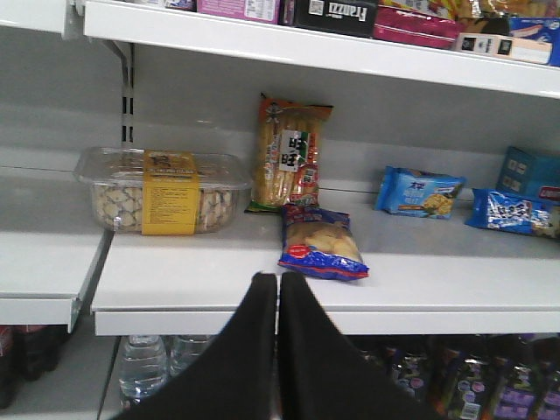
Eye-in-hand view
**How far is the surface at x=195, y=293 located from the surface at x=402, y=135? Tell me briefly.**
Around 21.7 inches, point to point.

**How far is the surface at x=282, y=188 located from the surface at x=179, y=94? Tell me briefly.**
Around 9.5 inches, point to point.

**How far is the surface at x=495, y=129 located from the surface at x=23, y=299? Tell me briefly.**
Around 34.6 inches, point to point.

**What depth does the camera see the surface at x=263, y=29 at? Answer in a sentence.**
I'd estimate 14.9 inches.

